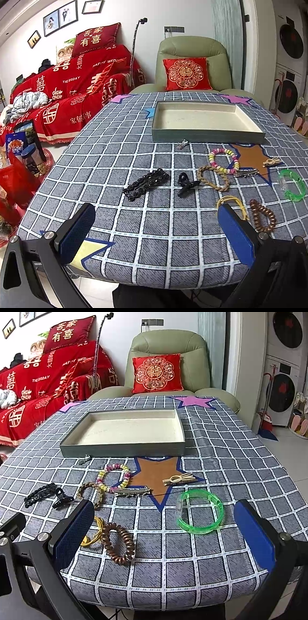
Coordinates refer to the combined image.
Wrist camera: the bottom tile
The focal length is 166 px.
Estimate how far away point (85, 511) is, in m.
0.090
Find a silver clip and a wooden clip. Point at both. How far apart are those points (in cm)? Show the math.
Silver clip: at (131, 491), depth ≈ 27.3 cm
Wooden clip: at (178, 479), depth ≈ 29.2 cm
Difference across the image ≈ 8.3 cm
Depth difference = 29.2 - 27.3 = 1.9 cm
Straight-line distance = sqrt(difference across the image^2 + depth difference^2) = sqrt(8.3^2 + 1.9^2) = 8.5 cm
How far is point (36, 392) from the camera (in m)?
1.489
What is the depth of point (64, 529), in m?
0.068
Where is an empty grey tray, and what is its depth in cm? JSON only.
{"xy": [125, 450], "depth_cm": 34.8}
